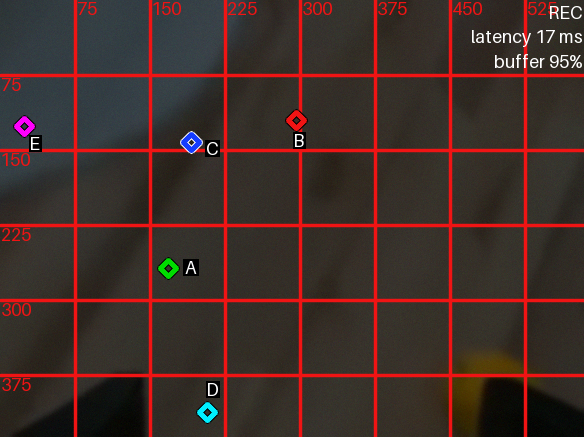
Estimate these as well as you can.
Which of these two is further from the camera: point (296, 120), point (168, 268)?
point (296, 120)
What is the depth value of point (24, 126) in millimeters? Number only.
316
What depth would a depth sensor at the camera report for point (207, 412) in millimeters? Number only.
337
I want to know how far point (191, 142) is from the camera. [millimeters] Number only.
359
